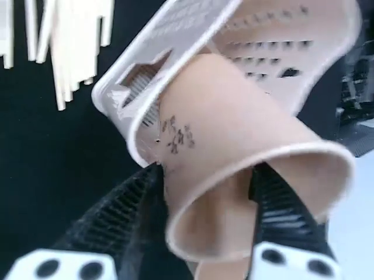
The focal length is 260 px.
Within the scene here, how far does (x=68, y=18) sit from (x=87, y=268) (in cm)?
22.3

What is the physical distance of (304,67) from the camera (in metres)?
0.183

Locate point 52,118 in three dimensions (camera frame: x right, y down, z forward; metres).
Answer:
(-0.123, -0.018, 0.251)

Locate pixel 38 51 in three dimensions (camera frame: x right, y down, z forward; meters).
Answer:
(-0.125, -0.074, 0.230)

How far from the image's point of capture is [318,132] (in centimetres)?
40.7

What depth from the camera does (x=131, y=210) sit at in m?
0.101

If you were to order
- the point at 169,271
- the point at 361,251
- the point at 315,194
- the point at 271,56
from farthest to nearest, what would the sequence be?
the point at 361,251 → the point at 169,271 → the point at 271,56 → the point at 315,194

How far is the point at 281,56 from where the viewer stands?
207mm

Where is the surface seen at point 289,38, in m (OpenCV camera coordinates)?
(0.082, -0.076, 0.206)

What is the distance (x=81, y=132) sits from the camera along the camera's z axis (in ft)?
0.869

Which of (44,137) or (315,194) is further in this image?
(44,137)

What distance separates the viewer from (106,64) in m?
0.258

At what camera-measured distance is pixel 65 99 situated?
24.8 cm

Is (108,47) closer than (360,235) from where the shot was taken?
Yes

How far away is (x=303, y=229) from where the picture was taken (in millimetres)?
88

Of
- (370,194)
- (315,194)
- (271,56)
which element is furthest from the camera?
(370,194)

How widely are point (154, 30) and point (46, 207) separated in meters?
0.206

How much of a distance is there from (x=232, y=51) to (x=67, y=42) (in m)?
0.152

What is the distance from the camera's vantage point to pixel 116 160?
288 mm

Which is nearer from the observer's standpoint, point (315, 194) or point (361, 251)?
point (315, 194)

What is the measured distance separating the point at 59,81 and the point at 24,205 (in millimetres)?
127

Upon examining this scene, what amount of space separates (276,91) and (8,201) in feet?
0.856

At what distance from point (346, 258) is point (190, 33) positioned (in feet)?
2.325
